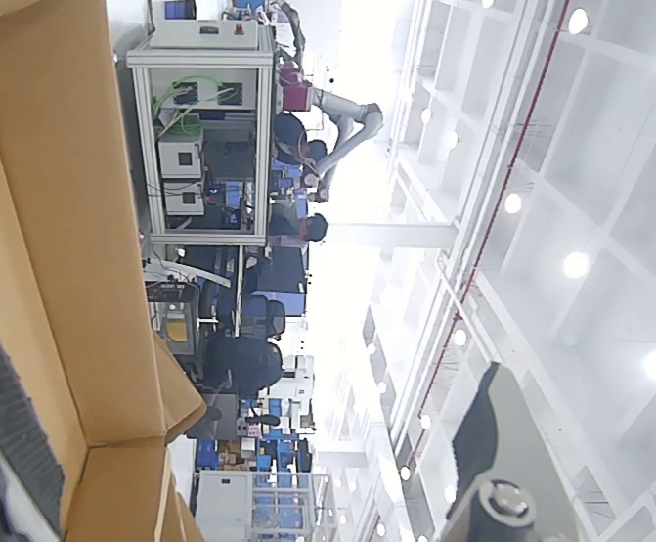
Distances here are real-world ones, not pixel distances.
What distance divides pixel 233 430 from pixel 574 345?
3117 millimetres

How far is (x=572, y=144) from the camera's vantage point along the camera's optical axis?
3456mm

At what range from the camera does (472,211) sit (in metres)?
4.20

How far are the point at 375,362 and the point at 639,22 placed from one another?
11.504 ft

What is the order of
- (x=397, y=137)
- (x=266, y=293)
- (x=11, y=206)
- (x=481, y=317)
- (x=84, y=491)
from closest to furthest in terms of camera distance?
1. (x=11, y=206)
2. (x=84, y=491)
3. (x=266, y=293)
4. (x=481, y=317)
5. (x=397, y=137)

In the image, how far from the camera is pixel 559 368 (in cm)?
329.0

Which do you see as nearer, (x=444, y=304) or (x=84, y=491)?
(x=84, y=491)

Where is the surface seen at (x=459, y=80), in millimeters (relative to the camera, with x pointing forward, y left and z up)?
(4706, -1161, 1689)

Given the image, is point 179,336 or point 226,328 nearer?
point 179,336

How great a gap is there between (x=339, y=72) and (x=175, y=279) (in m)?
3.26

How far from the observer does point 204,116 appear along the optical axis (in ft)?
9.93

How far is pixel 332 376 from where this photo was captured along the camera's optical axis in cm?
519.6

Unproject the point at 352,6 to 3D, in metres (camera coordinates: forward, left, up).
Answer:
(5.278, -0.229, 2.700)

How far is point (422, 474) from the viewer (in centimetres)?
473.6

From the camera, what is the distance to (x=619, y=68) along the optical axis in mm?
3092

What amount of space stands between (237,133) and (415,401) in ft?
10.46

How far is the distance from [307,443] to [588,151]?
3640 millimetres

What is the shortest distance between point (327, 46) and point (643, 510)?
4879 mm

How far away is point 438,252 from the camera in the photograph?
15.529 ft

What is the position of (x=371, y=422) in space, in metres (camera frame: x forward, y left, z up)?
(5.115, -0.496, -1.649)

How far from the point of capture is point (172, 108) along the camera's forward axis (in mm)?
2797

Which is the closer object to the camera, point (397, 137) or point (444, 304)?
point (444, 304)

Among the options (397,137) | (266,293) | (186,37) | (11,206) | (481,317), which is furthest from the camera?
(397,137)
